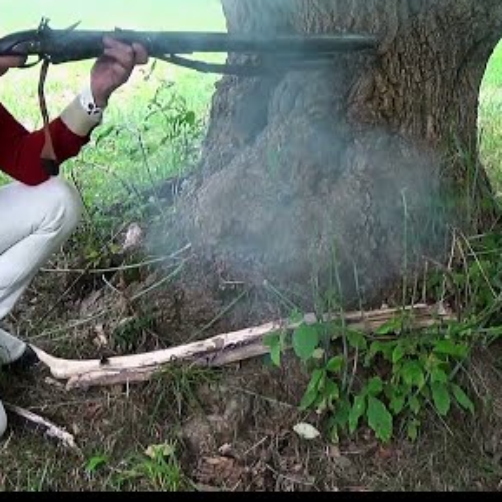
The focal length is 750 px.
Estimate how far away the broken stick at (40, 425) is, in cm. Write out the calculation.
Opposite edges: (6, 403), (78, 449)
True size ≈ 25.0 cm
Size in pixels = √((78 − 6)² + (449 − 403)²) = 85 px
Depth = focal length × true size ÷ size in pixels = 750 × 25.0 ÷ 85 = 220.6 cm
